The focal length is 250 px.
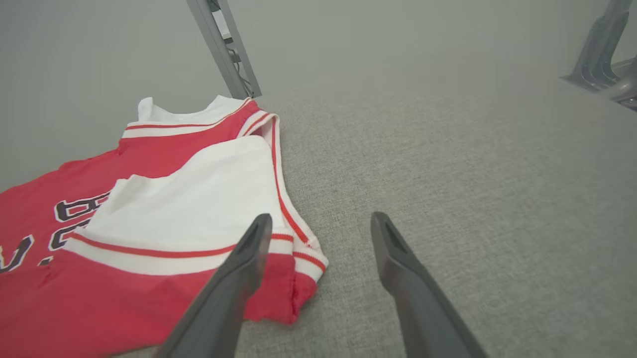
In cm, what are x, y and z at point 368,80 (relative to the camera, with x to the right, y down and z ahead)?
(5.9, -13.9, 28.6)

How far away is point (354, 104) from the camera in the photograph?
244 millimetres

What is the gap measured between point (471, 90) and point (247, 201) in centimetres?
22.5

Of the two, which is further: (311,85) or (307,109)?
(311,85)

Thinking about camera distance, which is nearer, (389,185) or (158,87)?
(389,185)

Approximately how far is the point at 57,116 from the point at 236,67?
0.428 metres

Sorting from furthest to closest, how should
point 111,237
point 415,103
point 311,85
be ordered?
point 311,85, point 415,103, point 111,237

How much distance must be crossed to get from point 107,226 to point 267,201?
106 mm

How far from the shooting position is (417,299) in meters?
0.068

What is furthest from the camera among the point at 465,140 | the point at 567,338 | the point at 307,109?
the point at 307,109

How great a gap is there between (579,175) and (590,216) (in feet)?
0.107

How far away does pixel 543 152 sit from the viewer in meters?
0.160

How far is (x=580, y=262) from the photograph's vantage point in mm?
111

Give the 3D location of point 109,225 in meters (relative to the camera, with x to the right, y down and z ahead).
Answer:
(-0.135, 0.018, 0.155)

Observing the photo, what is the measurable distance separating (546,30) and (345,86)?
73.9cm

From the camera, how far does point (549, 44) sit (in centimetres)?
64.2

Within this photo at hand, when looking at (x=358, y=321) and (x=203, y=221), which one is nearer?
(x=358, y=321)

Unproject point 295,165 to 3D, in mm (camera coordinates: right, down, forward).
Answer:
(-17, -26, 188)

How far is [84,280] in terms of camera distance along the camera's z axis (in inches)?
5.21

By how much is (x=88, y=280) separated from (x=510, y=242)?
0.746 feet

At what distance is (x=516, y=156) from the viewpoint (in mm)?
161

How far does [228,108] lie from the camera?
0.939 ft

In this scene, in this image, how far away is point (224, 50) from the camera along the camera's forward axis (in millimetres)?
542
